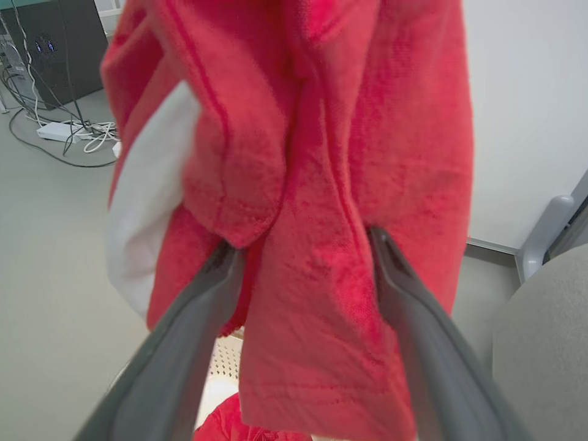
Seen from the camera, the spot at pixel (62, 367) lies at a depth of 0.569 m.
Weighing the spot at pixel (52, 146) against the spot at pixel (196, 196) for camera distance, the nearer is the spot at pixel (196, 196).
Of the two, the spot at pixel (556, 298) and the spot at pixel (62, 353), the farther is the spot at pixel (62, 353).
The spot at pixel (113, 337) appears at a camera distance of 0.614 m.
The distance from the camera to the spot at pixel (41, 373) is 0.561 m.
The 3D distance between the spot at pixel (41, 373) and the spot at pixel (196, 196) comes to 0.711 m.
